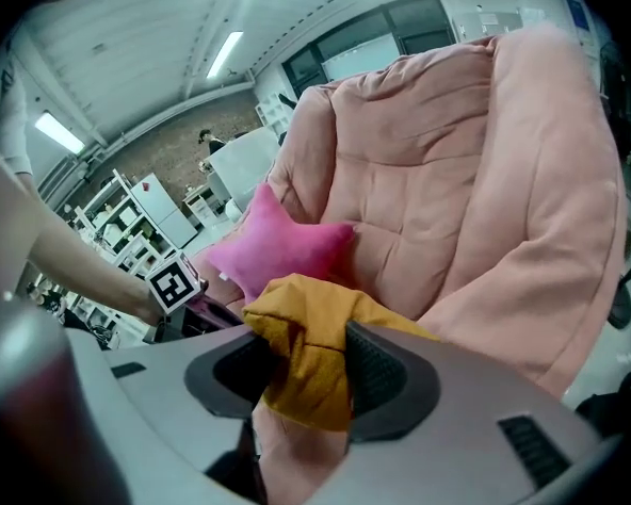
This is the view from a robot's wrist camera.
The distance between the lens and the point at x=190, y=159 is 2600 millimetres.
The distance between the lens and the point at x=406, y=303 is 248 millimetres.
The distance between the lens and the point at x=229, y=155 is 832 millimetres.
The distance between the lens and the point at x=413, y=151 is 230 millimetres.
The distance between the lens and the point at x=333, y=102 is 317 millimetres.
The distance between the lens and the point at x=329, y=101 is 329 millimetres.
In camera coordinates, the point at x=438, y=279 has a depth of 207 millimetres.
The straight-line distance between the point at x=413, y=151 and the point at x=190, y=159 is 4114 millimetres.
